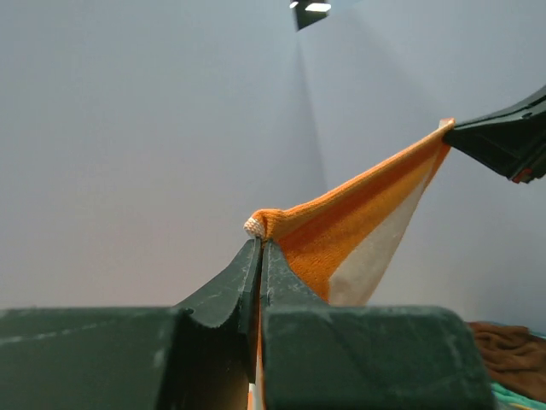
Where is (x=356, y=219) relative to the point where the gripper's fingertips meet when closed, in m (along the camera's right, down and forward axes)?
(0.061, -0.010, 0.078)

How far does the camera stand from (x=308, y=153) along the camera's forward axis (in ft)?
3.379

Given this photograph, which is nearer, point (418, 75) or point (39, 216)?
point (39, 216)

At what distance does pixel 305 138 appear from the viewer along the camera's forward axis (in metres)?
1.020

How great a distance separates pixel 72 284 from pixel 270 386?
70.7 cm

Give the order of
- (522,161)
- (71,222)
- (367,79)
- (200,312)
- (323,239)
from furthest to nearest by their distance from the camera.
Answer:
(367,79), (71,222), (522,161), (323,239), (200,312)

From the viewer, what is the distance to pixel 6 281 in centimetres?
54.8

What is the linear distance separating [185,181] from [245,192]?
16.8cm

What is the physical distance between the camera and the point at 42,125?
1.925ft

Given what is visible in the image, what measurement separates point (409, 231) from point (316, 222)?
0.812 m

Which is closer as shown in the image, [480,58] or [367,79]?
[480,58]

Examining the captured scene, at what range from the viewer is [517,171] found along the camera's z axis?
0.359 meters

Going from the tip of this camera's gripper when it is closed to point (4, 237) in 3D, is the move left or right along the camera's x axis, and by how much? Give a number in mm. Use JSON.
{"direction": "left", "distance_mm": 446}

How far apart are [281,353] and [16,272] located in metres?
0.691

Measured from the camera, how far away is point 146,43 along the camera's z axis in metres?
0.704

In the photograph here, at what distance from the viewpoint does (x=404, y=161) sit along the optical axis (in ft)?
0.986

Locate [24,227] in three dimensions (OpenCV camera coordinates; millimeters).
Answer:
(-434, 31, 570)

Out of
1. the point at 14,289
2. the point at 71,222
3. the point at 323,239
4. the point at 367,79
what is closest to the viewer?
the point at 323,239

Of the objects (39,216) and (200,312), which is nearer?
(200,312)

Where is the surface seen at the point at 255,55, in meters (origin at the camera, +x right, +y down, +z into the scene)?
(-0.053, -0.413, 0.888)

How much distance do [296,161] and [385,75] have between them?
0.329 m

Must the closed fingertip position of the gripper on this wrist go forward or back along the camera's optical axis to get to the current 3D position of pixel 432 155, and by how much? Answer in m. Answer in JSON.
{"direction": "forward", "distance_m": 0.200}

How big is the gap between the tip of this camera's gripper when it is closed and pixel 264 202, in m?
0.773

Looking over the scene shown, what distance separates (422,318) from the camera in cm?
3.3

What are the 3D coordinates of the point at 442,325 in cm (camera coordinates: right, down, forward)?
(1.7, 1.1, 3.3)

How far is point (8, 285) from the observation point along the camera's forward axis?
550mm

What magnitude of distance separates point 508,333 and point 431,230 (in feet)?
0.937
